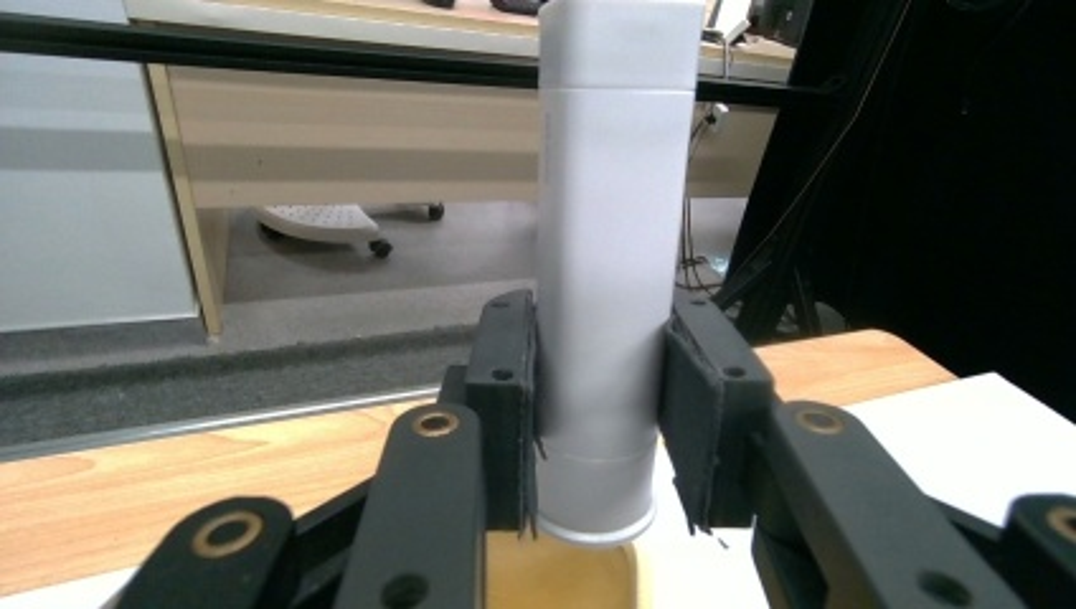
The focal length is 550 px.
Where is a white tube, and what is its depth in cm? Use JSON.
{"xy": [617, 44], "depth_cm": 7.7}
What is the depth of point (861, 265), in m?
1.406
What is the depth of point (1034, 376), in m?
1.108
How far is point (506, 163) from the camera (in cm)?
133.2
